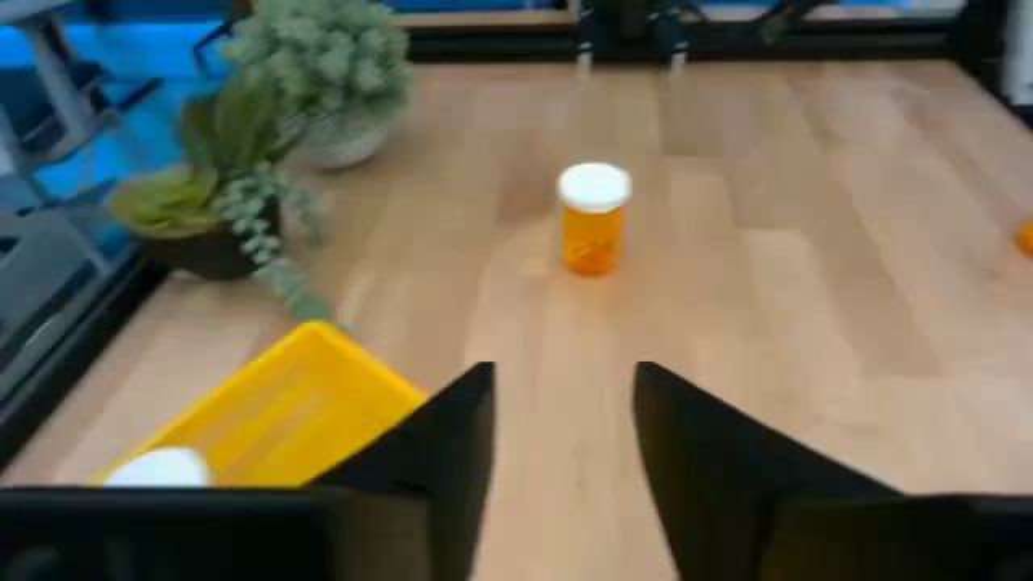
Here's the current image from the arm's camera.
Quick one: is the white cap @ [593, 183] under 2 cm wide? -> no
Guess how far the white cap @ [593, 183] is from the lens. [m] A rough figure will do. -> Somewhere near 0.33 m.
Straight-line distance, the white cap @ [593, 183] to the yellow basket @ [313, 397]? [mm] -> 208 mm or so.
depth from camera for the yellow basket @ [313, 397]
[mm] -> The camera is 283 mm from the yellow basket @ [313, 397].
